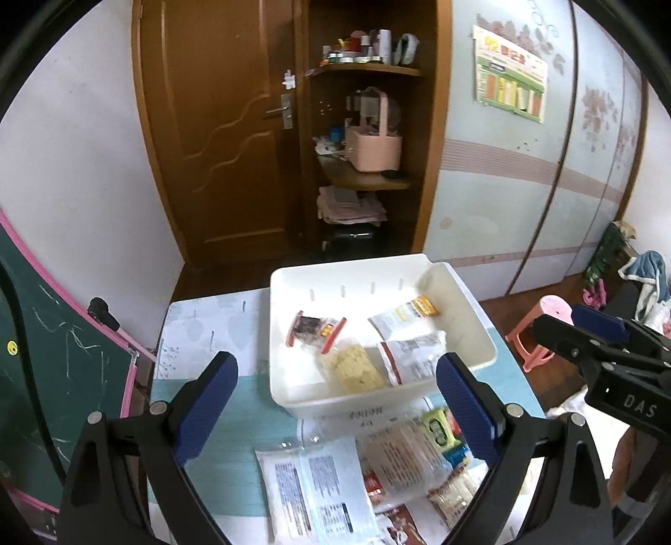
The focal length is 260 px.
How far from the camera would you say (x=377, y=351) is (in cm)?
41.4

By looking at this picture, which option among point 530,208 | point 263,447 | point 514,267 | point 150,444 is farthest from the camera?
point 514,267

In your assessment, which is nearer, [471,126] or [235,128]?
[471,126]

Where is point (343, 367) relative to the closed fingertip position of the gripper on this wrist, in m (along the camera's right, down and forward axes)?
(0.015, 0.088, 0.235)

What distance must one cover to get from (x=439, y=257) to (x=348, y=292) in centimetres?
71.4

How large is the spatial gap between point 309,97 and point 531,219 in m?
1.253

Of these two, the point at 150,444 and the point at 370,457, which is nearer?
the point at 150,444

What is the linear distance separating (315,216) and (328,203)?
30.1 cm

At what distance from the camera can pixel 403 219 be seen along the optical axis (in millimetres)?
986

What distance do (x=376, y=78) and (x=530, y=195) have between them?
86.3 cm

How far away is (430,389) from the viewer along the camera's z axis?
0.327 meters

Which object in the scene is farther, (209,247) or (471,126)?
(209,247)

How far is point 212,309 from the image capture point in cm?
49.0

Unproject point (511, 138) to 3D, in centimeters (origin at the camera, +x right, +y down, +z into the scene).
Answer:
(67.0, -55.1, 68.2)

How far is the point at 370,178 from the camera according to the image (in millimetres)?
879

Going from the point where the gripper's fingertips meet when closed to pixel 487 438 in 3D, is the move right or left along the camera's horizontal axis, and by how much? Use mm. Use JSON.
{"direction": "right", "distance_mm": 49}

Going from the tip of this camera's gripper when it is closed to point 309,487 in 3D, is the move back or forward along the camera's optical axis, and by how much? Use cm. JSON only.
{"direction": "forward", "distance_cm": 10.0}

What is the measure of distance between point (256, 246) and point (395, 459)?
59.60 inches

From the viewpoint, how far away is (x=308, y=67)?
0.904 meters

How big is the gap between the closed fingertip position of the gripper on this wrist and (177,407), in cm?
8.2

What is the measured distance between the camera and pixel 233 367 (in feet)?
0.340

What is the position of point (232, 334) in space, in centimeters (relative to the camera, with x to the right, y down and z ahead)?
(-18.6, 9.3, 44.7)

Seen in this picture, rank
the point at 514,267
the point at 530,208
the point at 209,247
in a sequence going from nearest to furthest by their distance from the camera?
the point at 530,208
the point at 514,267
the point at 209,247

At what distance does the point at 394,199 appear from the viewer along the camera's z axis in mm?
1032

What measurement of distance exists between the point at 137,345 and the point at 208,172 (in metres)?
1.032

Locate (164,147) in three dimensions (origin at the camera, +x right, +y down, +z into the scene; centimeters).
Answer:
(-91.5, -73.9, 102.9)

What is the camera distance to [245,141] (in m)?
1.132
